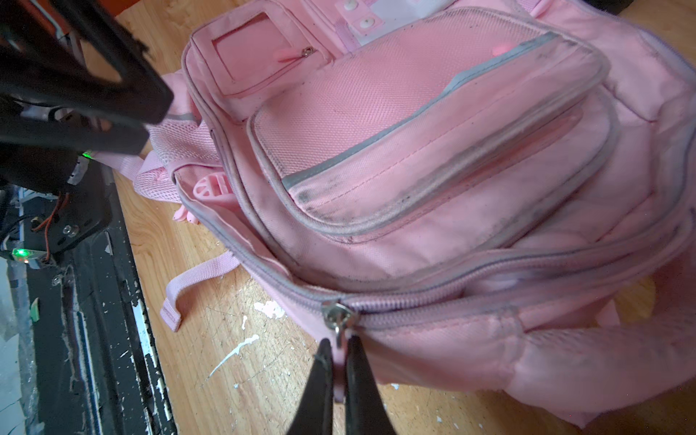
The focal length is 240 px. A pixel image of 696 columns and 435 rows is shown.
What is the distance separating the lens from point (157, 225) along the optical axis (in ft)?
0.880

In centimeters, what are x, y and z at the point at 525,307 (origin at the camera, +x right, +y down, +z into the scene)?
(6.7, 3.3, 8.8)

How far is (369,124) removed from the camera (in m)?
0.158

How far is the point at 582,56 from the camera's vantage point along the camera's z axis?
146mm

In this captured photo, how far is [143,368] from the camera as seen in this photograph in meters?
0.224

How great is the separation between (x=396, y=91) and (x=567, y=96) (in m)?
0.095

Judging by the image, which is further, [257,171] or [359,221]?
[257,171]

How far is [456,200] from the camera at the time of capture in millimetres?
123

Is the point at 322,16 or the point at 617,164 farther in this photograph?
the point at 322,16

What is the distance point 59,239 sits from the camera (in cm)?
27.9

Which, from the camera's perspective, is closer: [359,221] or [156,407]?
[359,221]

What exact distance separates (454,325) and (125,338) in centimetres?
30.0

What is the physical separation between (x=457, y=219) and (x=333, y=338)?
7.8 cm

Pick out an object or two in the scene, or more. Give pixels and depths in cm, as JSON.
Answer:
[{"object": "bag", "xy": [414, 150], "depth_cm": 13.1}]

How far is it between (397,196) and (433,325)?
55 mm

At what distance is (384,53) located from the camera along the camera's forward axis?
18.7cm

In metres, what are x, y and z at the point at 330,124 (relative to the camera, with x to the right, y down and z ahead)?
(-0.007, -0.053, 0.164)

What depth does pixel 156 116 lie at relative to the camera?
91mm
